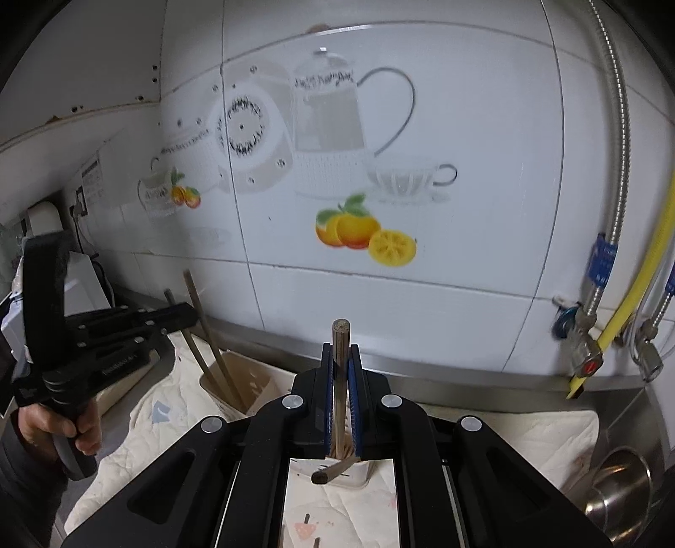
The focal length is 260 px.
Q1. Where along the depth axis is the spot at (384, 154), counting from the camera? Measure in centimeters.
A1. About 19.6 cm

Q2. Camera-to-spot at (125, 211) range? Measure in centimeters.
A2. About 36.3 cm

Q3. Please tell me the depth of the spot at (256, 369) as seen from the camera. Measure in centimeters.
A3. About 27.8 cm

Q4. Hey, which is nearer the camera, the spot at (337, 376) or the spot at (200, 162)?
A4. The spot at (337, 376)

Q5. how far away is the spot at (246, 158) from the camera in this shot
Measure in centimeters.
A5. About 23.8 cm

Q6. What distance separates the spot at (384, 154) from the spot at (392, 217)? Measure in centimeters.
A6. About 5.8 cm

Q7. Find the depth of the spot at (392, 217). Measure in centimeters.
A7. About 22.4 cm

